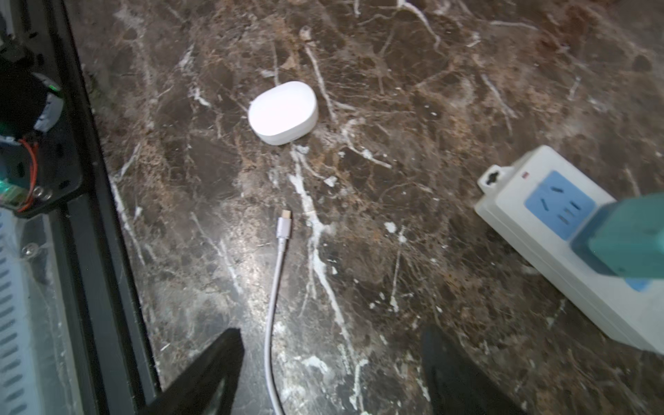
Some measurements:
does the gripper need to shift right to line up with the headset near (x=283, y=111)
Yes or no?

No

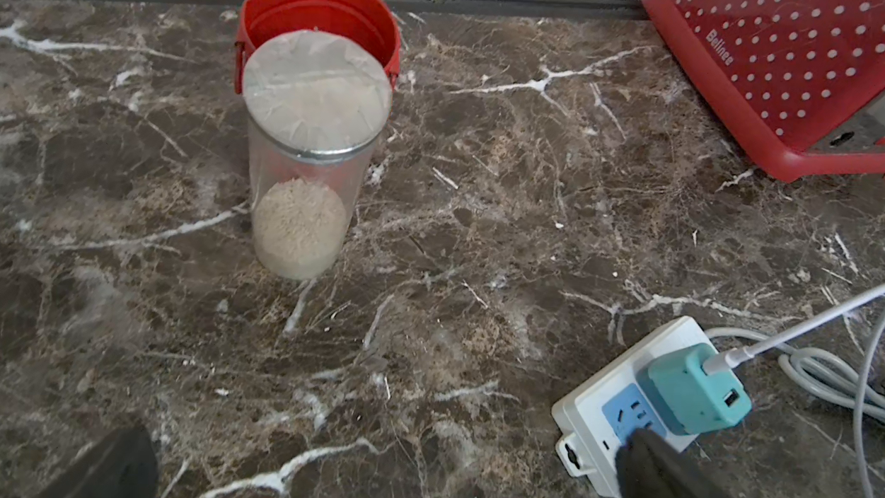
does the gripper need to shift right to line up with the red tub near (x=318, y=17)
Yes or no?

No

